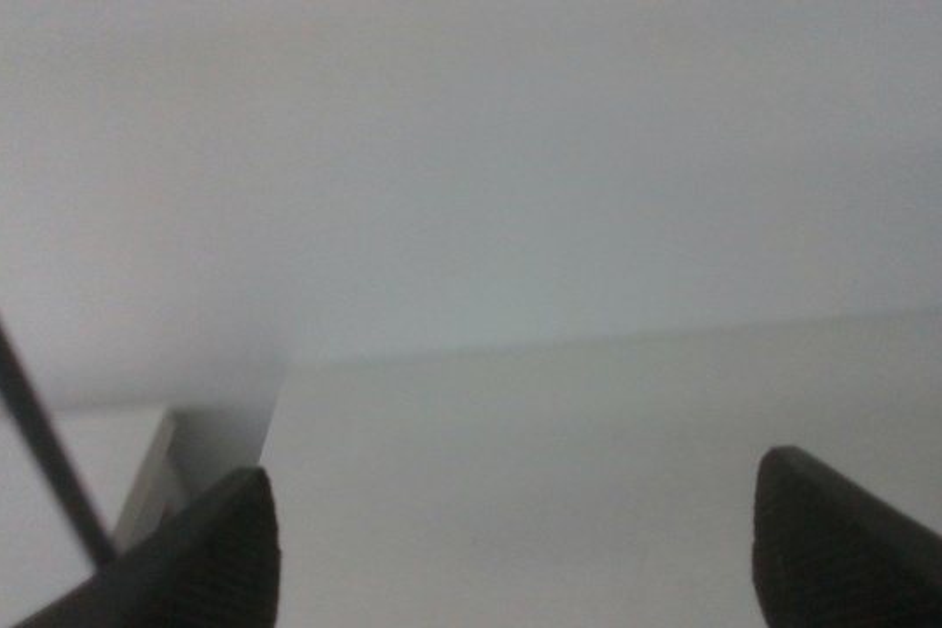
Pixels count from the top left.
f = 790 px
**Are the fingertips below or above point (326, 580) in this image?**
The fingertips appear above point (326, 580) in the image.

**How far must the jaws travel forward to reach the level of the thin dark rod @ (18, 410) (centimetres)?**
25.2 cm.

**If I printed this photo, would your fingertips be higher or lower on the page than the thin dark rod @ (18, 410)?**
The fingertips are lower in the photo.

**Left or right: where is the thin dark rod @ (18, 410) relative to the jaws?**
Left, judging by the image.

